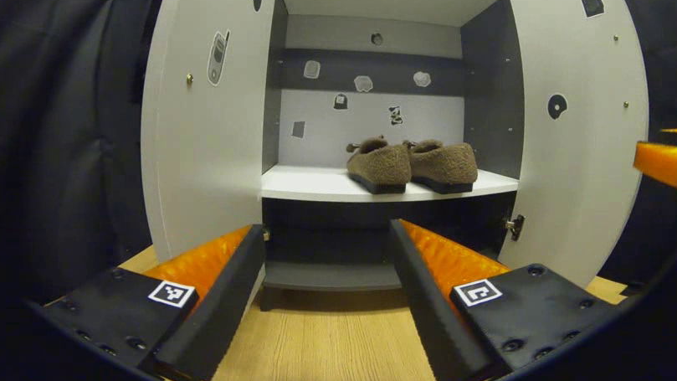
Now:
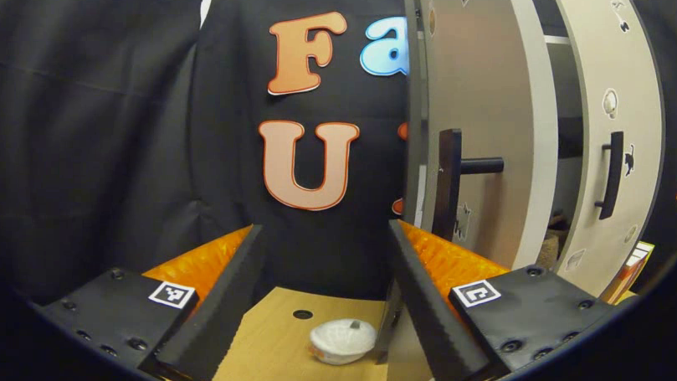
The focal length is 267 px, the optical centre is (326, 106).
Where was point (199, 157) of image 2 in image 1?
[104, 96]
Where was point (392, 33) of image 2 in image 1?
out of view
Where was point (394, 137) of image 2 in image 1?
hidden
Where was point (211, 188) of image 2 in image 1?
[113, 127]
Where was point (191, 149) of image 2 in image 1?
[98, 89]
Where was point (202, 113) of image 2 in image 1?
[110, 56]
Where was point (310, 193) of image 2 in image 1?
hidden
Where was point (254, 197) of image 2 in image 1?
hidden
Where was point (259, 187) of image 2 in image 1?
hidden
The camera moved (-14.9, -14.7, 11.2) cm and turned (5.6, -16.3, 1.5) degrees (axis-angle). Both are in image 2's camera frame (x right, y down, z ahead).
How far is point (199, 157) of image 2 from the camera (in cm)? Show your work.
Match in image 1: (104, 96)
Lens distortion: too large to triangulate
Estimated depth ≈ 88.4 cm
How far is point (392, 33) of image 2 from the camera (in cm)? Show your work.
Match in image 1: out of view, so can't triangulate
Estimated depth ≈ 92.1 cm
